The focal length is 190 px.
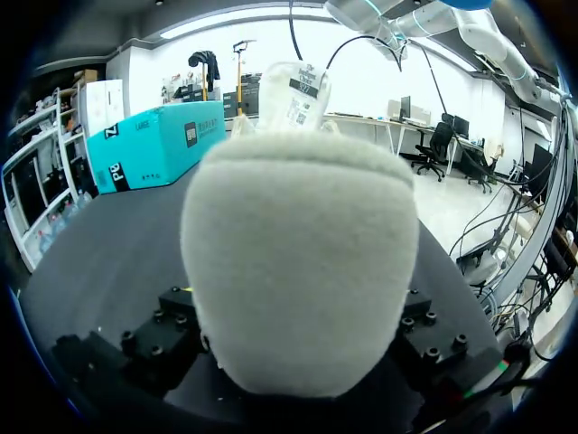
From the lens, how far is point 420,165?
9.065ft

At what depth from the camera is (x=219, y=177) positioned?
0.137 feet

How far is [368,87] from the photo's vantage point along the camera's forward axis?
245.8 cm

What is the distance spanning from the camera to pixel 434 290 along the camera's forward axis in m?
0.125

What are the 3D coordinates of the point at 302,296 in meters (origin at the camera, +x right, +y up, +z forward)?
(0.002, -0.019, 0.041)

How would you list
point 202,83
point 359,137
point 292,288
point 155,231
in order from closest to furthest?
point 292,288 < point 155,231 < point 202,83 < point 359,137

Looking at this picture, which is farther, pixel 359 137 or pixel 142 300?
pixel 359 137

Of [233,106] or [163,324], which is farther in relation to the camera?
[233,106]

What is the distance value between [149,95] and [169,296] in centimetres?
402.6

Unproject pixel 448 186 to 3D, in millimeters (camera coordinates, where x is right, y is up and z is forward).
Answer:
(2412, 405, 2211)

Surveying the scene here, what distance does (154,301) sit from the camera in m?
0.116

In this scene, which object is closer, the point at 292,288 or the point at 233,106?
the point at 292,288

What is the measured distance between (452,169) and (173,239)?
14.730 ft

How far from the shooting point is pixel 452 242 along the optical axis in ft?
3.955

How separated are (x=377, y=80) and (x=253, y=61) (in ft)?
6.668

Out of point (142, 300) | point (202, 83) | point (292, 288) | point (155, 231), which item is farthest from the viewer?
point (202, 83)

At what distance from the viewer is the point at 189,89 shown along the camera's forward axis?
2.093 metres

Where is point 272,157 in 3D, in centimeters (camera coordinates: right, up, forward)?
(-0.5, 1.3, 4.3)

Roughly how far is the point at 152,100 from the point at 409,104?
4.388 m

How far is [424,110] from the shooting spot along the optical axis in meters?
2.491

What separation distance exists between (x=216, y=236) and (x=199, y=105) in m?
0.509

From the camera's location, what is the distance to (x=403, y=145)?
9.408 ft

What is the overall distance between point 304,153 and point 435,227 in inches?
74.40
